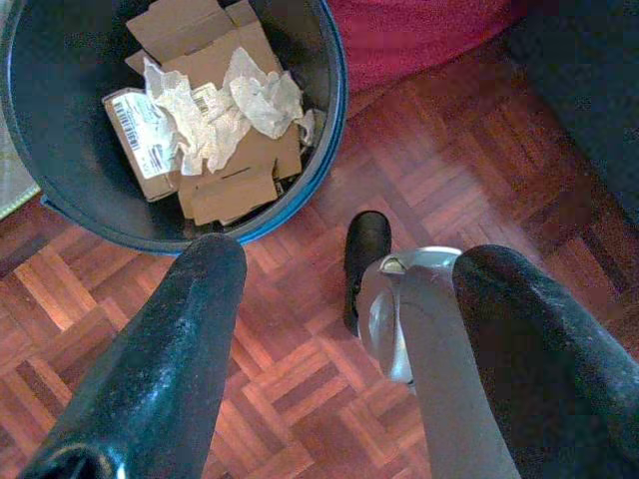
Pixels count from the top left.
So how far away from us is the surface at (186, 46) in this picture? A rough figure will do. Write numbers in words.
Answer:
forty-six centimetres
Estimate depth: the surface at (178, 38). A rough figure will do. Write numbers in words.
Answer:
forty-five centimetres
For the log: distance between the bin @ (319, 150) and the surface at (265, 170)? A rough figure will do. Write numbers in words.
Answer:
twelve centimetres
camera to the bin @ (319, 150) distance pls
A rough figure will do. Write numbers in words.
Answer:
thirty-five centimetres
